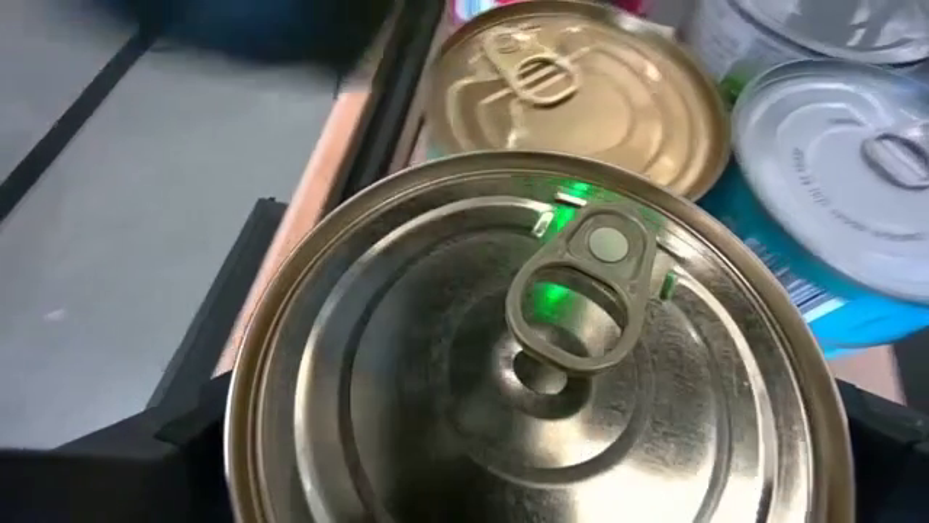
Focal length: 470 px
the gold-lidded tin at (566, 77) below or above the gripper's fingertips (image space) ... above
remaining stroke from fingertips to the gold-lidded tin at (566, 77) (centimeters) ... 4.7
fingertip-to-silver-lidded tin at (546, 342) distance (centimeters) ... 3.4
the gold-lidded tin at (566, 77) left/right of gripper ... right
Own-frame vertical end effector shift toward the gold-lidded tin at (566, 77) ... up
